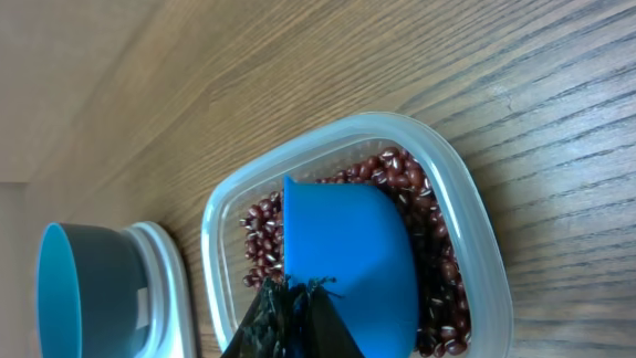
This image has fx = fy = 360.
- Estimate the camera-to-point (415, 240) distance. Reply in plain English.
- About 15.6 cm from the camera.
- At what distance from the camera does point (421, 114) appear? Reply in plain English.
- It's about 20.5 cm away.
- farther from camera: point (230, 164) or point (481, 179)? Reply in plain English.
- Point (230, 164) is further away.
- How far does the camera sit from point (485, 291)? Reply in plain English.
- Estimated at 11.5 cm.
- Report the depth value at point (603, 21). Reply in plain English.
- Around 15.2 cm.
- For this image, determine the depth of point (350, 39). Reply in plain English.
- Looks like 23.8 cm.
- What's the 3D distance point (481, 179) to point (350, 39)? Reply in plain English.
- Straight line: 12.4 cm.
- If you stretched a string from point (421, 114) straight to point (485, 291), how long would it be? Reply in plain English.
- The distance is about 11.5 cm.
